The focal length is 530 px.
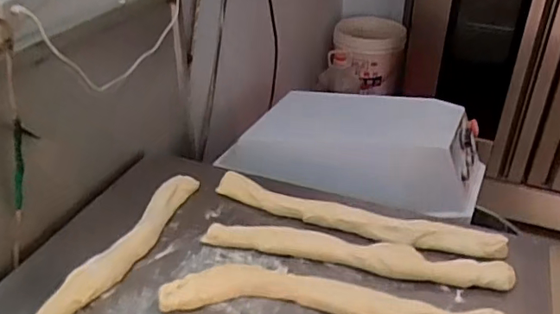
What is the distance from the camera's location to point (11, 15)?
702mm

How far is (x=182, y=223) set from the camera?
0.941 meters

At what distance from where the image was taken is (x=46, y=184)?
0.868 metres

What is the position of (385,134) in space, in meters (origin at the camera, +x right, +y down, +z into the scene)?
(0.252, -0.055, 1.279)

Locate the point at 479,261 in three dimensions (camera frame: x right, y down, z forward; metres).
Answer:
(0.314, 0.166, 0.839)

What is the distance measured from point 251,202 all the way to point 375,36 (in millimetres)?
1399

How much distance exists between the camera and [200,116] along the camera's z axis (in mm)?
1425

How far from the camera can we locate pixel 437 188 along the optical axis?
1.209m

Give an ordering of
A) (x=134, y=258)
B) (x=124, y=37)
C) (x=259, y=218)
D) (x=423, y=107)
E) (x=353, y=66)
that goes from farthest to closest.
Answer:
(x=353, y=66), (x=423, y=107), (x=124, y=37), (x=259, y=218), (x=134, y=258)

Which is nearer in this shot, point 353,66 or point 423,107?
point 423,107

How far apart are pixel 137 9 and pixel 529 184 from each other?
1.584 metres

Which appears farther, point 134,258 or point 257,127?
point 257,127

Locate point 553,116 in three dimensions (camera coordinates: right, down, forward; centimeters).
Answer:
(94.4, -13.9, 183.7)

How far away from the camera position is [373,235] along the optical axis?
2.947 feet

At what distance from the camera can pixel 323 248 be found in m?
0.847

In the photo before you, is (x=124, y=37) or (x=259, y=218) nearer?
(x=259, y=218)

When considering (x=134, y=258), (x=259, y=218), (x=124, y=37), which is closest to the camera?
(x=134, y=258)

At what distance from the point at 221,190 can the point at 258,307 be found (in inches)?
11.11

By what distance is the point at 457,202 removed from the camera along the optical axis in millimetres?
1239

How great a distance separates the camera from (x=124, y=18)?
103.2 cm

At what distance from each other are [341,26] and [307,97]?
0.982 m

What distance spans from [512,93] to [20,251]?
5.203 feet

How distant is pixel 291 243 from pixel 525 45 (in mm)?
1211
